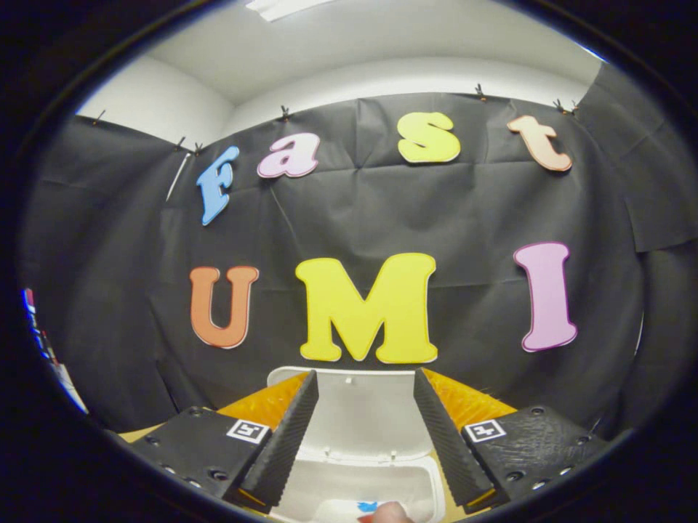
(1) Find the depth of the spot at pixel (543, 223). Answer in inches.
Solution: 16.8 inches.
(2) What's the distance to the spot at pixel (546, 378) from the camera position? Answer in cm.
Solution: 35.0 centimetres.
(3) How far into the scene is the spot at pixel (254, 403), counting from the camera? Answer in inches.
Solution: 3.6 inches.
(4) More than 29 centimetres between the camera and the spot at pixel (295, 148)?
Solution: Yes.
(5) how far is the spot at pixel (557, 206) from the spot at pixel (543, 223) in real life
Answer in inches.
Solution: 3.2 inches.
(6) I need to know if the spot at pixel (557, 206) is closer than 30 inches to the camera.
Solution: Yes.
